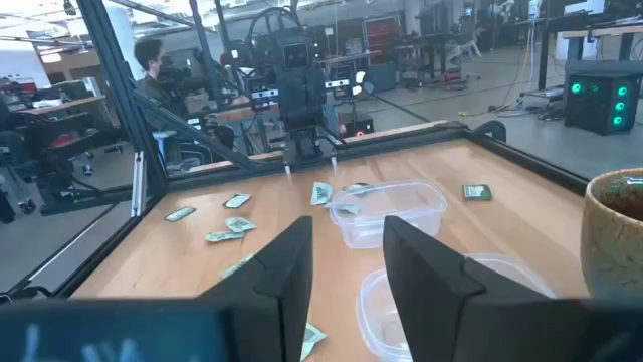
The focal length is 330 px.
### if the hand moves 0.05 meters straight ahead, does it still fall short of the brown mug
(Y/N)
Y.

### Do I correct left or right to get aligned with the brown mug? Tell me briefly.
The answer is right.

